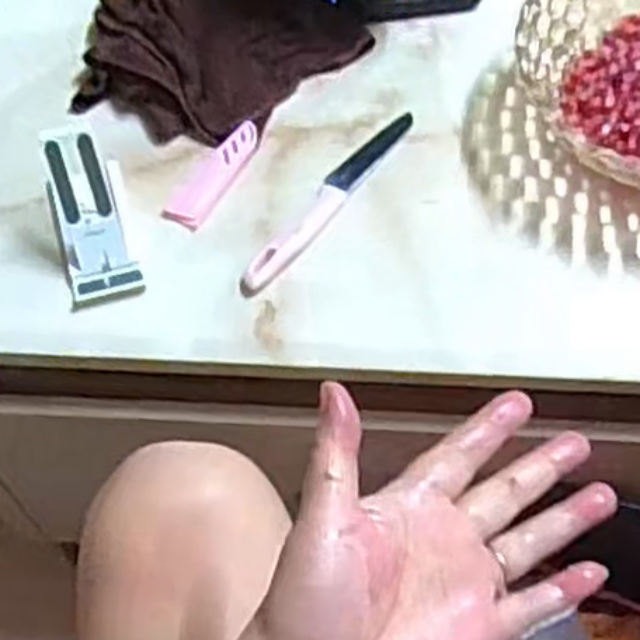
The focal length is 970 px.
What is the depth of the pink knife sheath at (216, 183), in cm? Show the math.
Edge pixels: (252, 122), (176, 223)
Physical size across the view ≈ 9.3 cm
Apparent size = √((252 − 176)² + (223 − 122)²) = 126 px
Depth = focal length × physical size / apparent size = 970 × 9.3 / 126 = 71.6 cm
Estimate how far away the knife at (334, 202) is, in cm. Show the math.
Edge pixels: (403, 113), (244, 296)
Physical size across the view ≈ 17.4 cm
Apparent size = √((403 − 244)² + (296 − 113)²) = 242 px
Depth = focal length × physical size / apparent size = 970 × 17.4 / 242 = 69.7 cm
